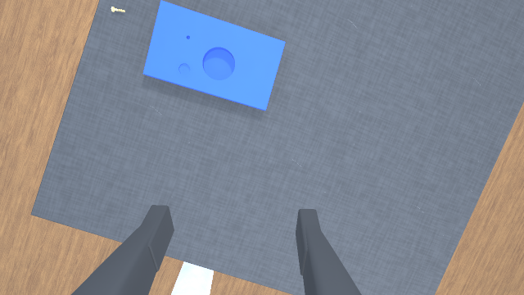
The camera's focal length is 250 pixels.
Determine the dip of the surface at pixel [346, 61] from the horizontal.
0°

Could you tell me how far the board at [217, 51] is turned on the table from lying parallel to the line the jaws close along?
15°

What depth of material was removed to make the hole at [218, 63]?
0.013m

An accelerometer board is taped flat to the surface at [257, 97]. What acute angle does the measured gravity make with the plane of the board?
90°

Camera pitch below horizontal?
82°

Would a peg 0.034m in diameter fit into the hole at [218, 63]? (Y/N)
Y

